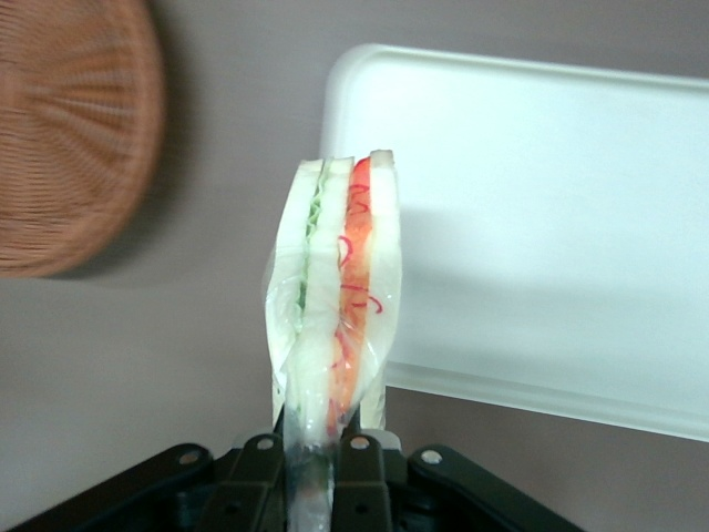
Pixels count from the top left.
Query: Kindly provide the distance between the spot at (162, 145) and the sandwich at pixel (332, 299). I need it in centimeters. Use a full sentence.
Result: Measured in 3D, the distance from the spot at (162, 145) to the sandwich at pixel (332, 299) is 28.6 centimeters.
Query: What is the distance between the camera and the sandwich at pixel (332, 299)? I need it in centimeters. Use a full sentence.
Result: The range from the camera to the sandwich at pixel (332, 299) is 14.0 centimeters.
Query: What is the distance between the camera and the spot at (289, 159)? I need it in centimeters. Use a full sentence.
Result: The z-distance from the camera to the spot at (289, 159) is 34.4 centimeters.
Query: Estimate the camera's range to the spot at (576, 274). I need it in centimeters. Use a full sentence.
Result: The distance between the camera and the spot at (576, 274) comes out to 33.4 centimeters.
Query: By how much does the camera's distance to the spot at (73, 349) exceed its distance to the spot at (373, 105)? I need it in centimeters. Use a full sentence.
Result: The distance from the camera to the spot at (73, 349) exceeds that to the spot at (373, 105) by 8.3 centimeters.
